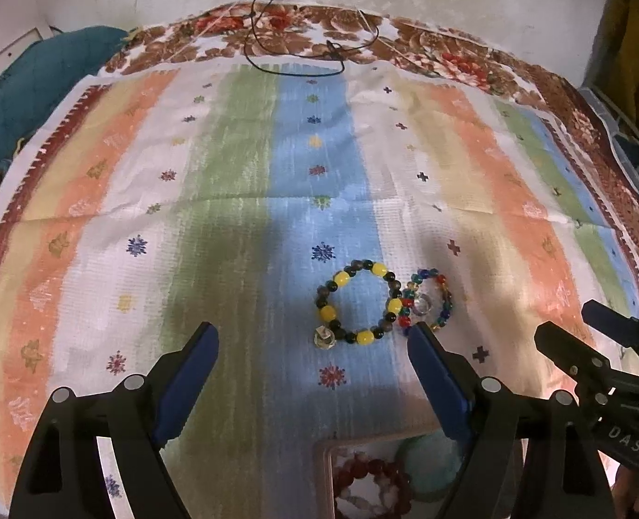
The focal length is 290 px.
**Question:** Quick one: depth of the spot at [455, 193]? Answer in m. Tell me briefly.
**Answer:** Close to 0.330 meters.

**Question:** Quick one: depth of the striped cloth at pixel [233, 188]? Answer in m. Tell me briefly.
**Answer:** Close to 0.300 meters.

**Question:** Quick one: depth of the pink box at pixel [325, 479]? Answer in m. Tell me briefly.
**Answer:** Close to 0.166 meters.

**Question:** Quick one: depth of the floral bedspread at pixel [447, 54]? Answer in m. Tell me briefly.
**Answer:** Close to 0.574 meters.

